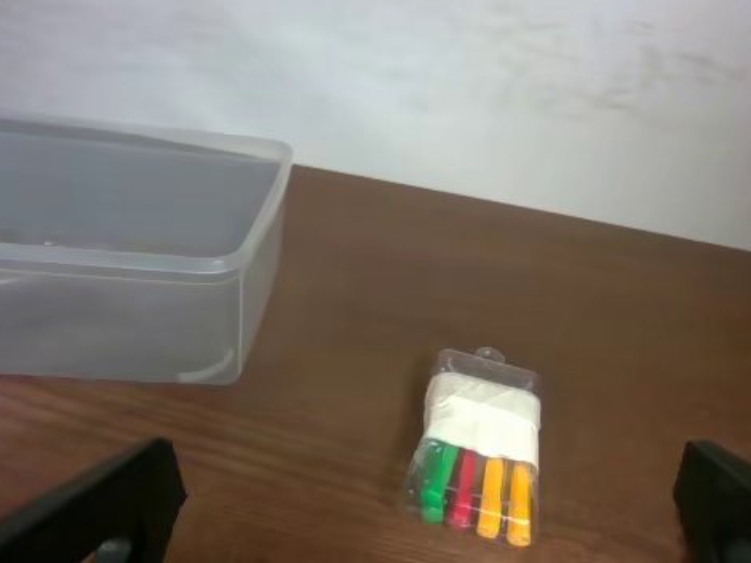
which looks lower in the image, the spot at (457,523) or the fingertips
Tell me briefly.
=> In the image, the spot at (457,523) appears lower than the fingertips.
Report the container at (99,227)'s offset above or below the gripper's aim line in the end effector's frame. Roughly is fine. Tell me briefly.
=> It's 7 centimeters down in the gripper's frame.
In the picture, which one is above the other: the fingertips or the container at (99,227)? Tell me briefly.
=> The container at (99,227) appears above the fingertips in the picture.
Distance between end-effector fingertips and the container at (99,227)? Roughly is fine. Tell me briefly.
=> The gap is 44 centimeters.
